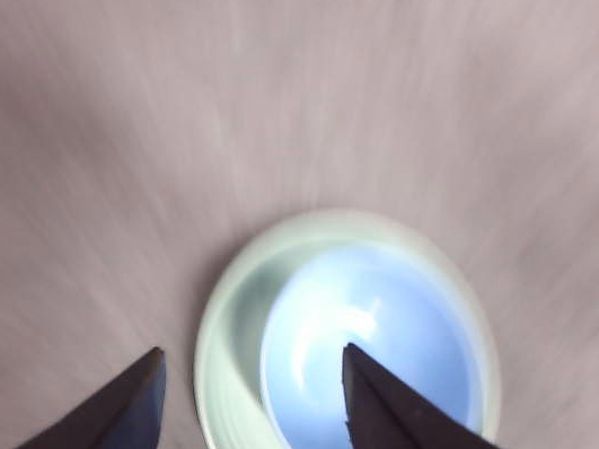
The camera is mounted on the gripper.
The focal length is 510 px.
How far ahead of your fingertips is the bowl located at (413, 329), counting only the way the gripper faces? 208 mm in the pointing direction.
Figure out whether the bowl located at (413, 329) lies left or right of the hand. Should be right.
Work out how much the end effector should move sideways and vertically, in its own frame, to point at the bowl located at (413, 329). Go 109 mm right and 115 mm down.
